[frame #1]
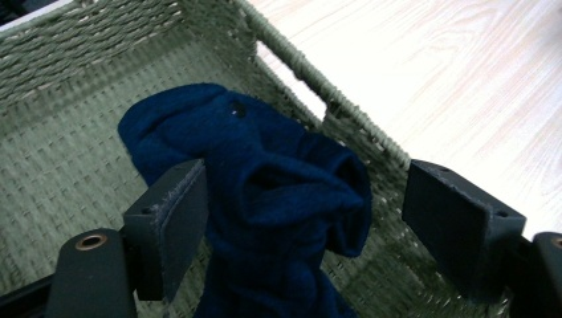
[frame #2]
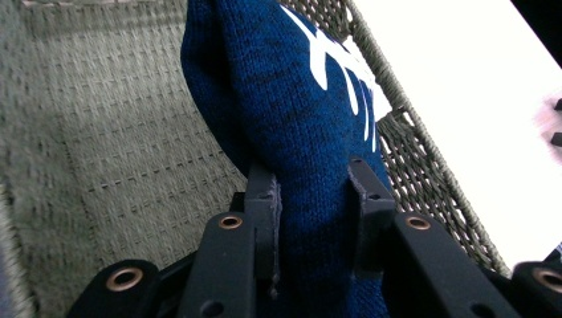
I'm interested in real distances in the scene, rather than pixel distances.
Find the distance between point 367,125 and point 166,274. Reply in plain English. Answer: Point 367,125 and point 166,274 are 10.9 centimetres apart.
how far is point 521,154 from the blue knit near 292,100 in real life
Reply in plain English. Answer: Point 521,154 lies at a distance from the blue knit near 292,100 of about 50.4 centimetres.
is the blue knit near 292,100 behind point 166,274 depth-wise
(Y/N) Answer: Y
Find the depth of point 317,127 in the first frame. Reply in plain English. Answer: Point 317,127 in the first frame sits 22.1 centimetres from the camera.
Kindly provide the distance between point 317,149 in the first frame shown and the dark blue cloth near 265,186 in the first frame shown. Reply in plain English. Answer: A straight line from point 317,149 in the first frame shown to the dark blue cloth near 265,186 in the first frame shown would be 5.3 centimetres long.
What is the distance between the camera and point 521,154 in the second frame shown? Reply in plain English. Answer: The z-distance from the camera to point 521,154 in the second frame shown is 43.5 centimetres.
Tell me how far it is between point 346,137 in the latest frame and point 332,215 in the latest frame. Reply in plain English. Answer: The straight-line distance between point 346,137 in the latest frame and point 332,215 in the latest frame is 2.7 centimetres.
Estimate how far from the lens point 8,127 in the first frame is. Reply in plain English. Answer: The camera depth at point 8,127 in the first frame is 28.2 centimetres.
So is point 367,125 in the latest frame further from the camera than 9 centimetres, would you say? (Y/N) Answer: Y
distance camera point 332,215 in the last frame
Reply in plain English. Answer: From where the picture was taken, point 332,215 in the last frame is about 8.4 centimetres away.
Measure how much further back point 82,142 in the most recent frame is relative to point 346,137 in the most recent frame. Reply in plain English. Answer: The camera's distance to point 82,142 in the most recent frame is greater than its distance to point 346,137 in the most recent frame by 15.6 centimetres.
